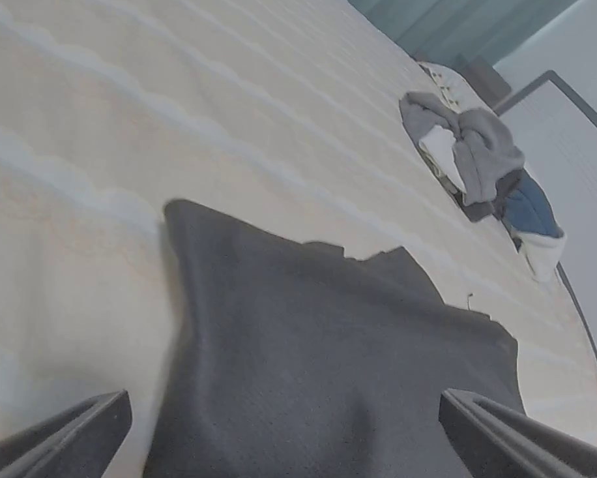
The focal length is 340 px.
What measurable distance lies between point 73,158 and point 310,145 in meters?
0.172

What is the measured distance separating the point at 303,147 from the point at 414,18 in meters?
1.553

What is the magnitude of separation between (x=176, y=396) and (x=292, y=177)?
15.1 cm

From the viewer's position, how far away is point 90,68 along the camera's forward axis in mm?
147

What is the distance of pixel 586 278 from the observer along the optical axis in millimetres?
896

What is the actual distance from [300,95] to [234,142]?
130mm

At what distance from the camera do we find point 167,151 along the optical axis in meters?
0.156

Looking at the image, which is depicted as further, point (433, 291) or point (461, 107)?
point (461, 107)

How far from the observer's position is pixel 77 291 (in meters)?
0.099

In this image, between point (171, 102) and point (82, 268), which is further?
point (171, 102)

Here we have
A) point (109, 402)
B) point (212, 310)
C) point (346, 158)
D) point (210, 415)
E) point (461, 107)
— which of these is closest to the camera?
point (109, 402)

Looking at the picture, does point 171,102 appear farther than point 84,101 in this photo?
Yes

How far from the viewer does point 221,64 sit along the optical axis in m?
0.231

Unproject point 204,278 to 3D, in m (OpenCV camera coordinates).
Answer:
(-0.035, 0.015, 0.124)

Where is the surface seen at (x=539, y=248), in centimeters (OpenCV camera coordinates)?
(49.5, 2.0, 61.0)

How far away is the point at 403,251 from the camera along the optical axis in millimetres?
259

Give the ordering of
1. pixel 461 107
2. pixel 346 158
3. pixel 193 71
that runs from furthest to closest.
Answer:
pixel 461 107 → pixel 346 158 → pixel 193 71

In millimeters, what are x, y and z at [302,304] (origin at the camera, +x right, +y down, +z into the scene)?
(2, 29, 147)

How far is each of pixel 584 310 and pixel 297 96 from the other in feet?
3.703

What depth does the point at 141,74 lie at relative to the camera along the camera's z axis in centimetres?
16.9

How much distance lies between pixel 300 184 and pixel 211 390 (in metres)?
0.145

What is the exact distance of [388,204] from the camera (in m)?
0.294

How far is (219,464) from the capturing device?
9.1cm
